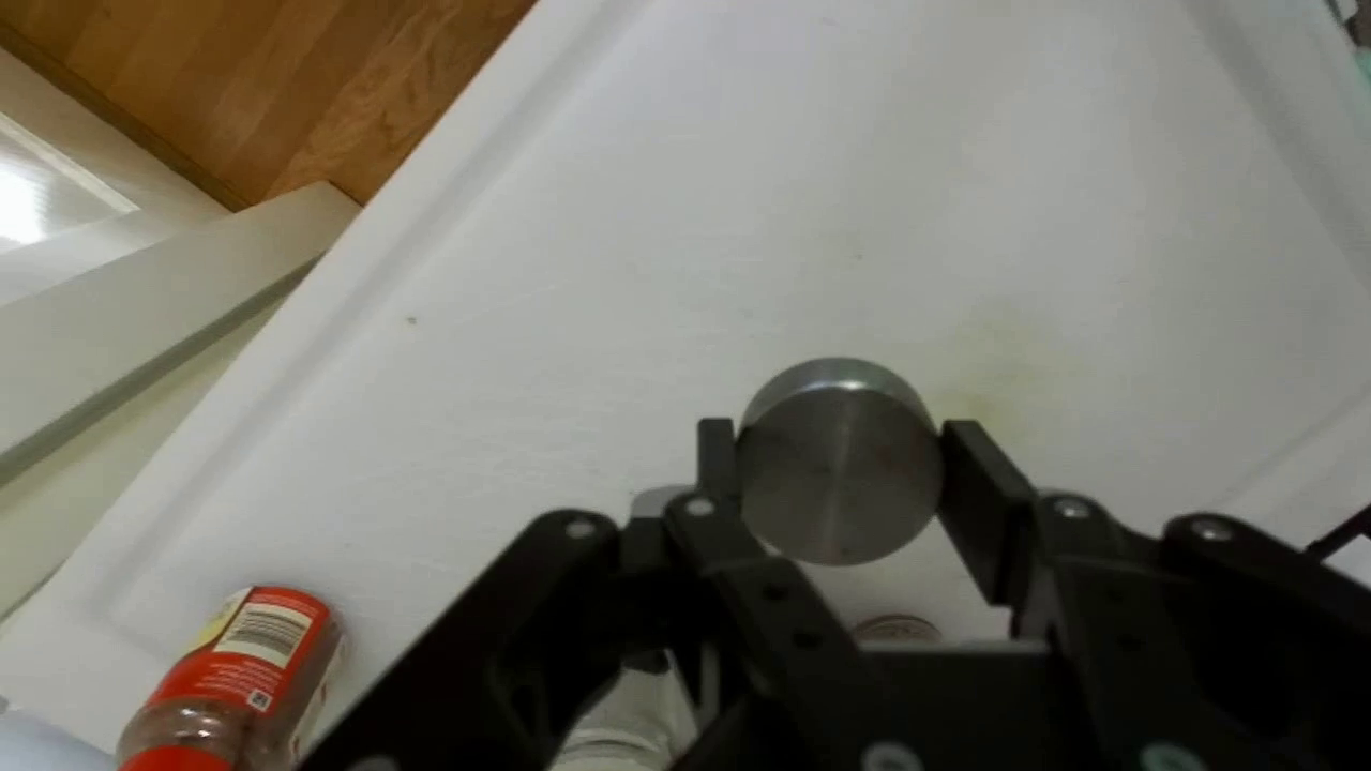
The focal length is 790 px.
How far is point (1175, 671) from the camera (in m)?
0.083
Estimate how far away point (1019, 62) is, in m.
0.208
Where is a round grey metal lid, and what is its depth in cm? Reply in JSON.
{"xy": [842, 481], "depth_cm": 15.9}
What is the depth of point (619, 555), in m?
0.119
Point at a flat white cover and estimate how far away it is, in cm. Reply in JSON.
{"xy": [589, 322], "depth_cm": 22.9}
